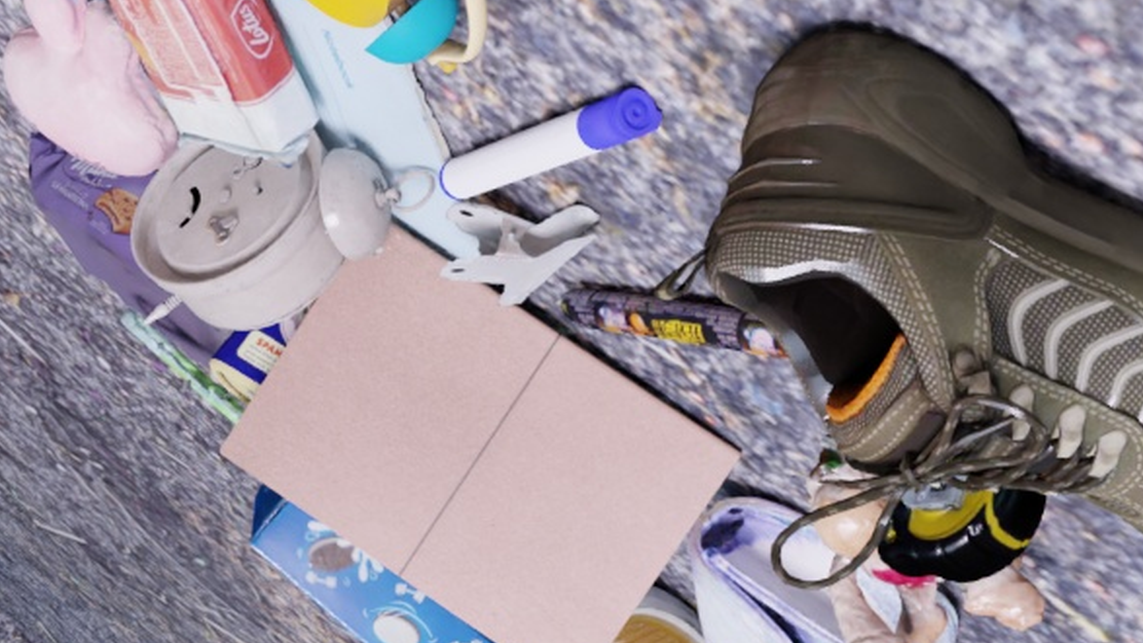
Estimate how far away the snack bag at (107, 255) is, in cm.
103.6
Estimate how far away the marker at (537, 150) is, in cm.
73.4
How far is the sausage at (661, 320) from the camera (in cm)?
76.6
